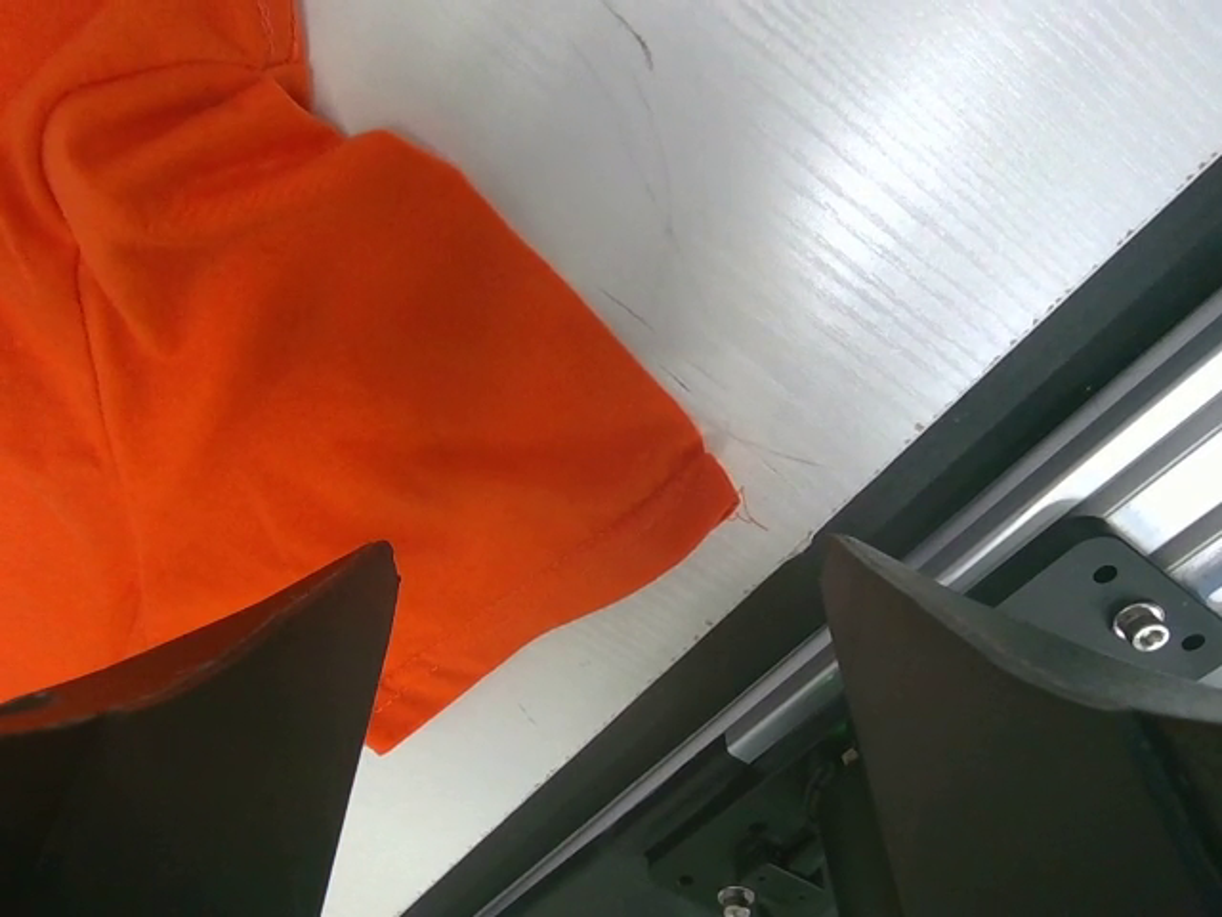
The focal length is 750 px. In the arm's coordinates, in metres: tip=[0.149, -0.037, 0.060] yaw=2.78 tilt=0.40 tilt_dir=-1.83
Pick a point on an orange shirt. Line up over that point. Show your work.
Orange shirt: pixel (287, 352)
Where the gripper would land: (616, 451)
Error right in the picture ≈ -0.080 m
Error up in the picture ≈ 0.028 m
Picture right, in the arm's axes = (cos(yaw), sin(yaw)) = (cos(2.78), sin(2.78)) = (-0.935, 0.354)
Picture up, in the arm's axes = (-sin(yaw), cos(yaw)) = (-0.354, -0.935)
Move = error right * picture right + error up * picture up = -0.080 * (-0.935, 0.354) + 0.028 * (-0.354, -0.935) = (0.065, -0.054) m
Target = tip + move = (0.149, -0.037) + (0.065, -0.054) = (0.214, -0.091) m
Length of the move = sqrt(0.065^2 + (-0.054)^2) = 0.085 m
Lined up already (within 0.02 m)? 0.085 >= 0.02, so no
